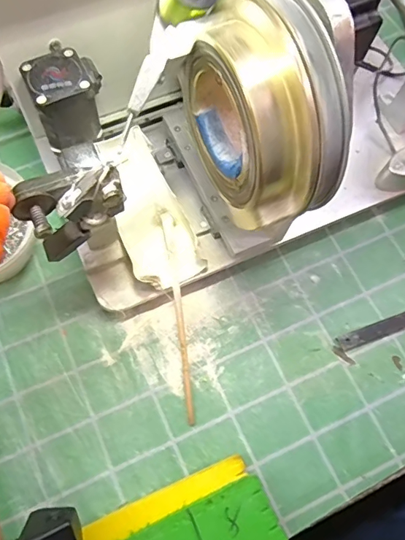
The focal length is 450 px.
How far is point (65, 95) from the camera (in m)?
0.307
